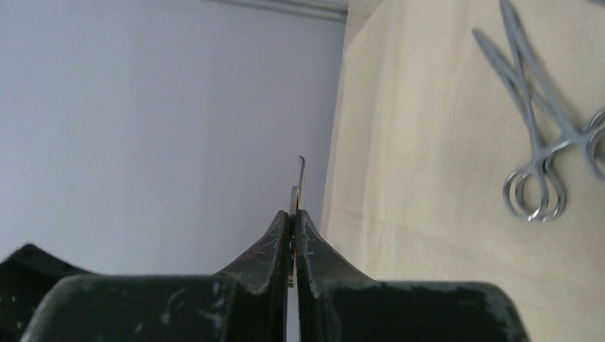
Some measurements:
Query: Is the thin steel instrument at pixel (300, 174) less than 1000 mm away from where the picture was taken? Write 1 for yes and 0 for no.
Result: 1
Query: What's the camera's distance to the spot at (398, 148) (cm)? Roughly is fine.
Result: 35 cm, roughly.
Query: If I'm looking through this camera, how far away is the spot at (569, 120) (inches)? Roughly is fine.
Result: I'd estimate 6 in.
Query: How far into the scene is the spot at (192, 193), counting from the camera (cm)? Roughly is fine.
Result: 72 cm or so.
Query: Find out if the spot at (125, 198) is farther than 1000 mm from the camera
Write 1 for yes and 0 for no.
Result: 0
